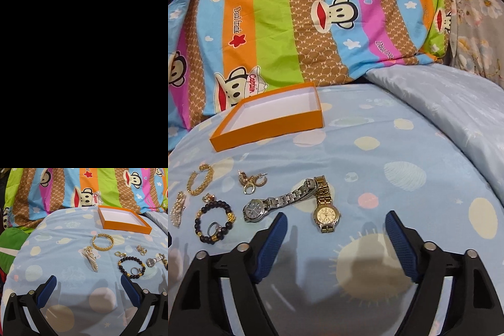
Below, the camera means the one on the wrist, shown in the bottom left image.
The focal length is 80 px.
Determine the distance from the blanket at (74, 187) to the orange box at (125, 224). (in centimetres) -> 41.9cm
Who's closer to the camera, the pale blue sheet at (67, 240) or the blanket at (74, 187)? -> the pale blue sheet
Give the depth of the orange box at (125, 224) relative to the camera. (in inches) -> 9.0in
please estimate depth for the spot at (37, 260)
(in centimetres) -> 17.4cm
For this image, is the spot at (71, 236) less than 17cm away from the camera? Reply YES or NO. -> NO
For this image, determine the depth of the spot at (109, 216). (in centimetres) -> 32.8cm
